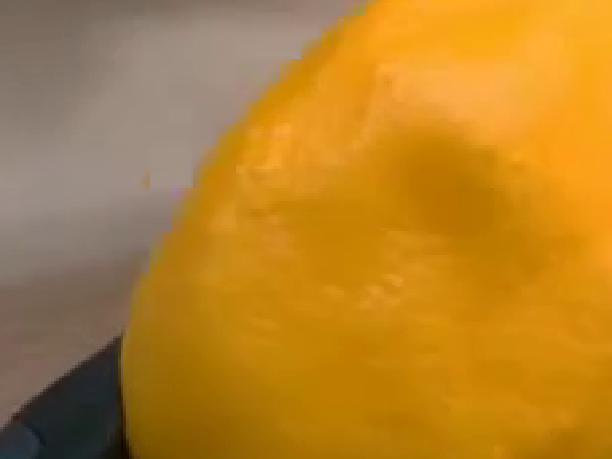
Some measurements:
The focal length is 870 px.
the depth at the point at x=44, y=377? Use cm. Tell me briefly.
I'd say 14.0 cm.
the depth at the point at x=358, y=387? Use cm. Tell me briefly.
I'd say 6.6 cm.
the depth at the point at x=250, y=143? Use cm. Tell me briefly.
I'd say 7.3 cm.
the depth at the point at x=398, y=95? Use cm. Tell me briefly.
I'd say 6.6 cm.
